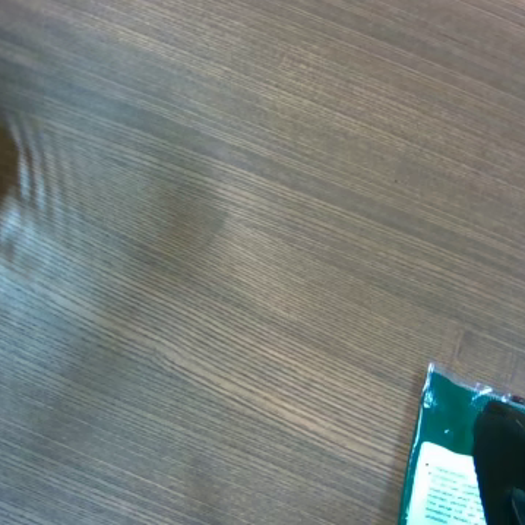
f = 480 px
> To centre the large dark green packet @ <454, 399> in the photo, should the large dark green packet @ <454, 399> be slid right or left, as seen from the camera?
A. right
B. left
B
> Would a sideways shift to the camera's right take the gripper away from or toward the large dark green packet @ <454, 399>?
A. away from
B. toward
B
